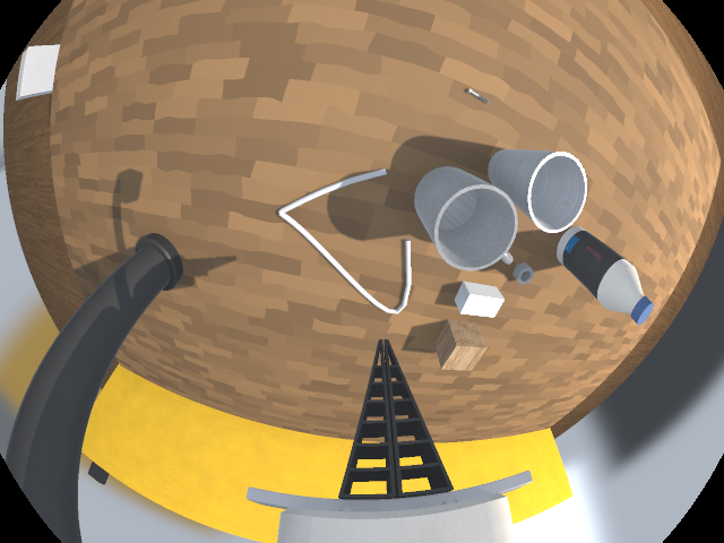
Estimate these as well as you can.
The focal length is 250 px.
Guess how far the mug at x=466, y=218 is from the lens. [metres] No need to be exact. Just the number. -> 0.26
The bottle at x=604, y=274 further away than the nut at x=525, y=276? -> no
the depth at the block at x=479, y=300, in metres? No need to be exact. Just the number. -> 0.29
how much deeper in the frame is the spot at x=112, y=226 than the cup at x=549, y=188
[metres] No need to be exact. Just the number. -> 0.07
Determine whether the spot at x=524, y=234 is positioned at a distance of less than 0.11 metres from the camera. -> no
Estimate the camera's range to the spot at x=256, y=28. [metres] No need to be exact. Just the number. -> 0.15
